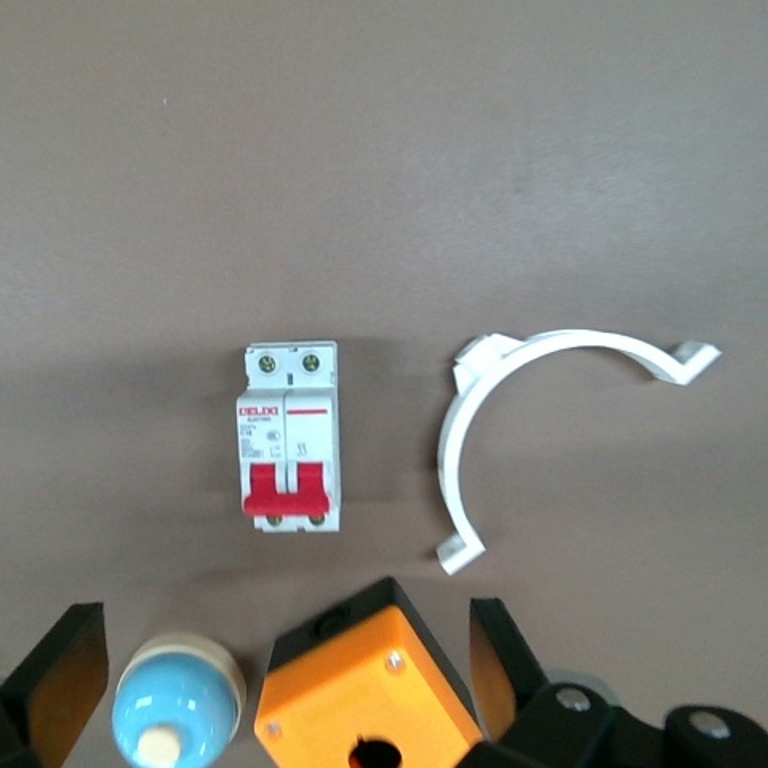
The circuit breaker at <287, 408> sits eight centimetres from the gripper's fingertips.
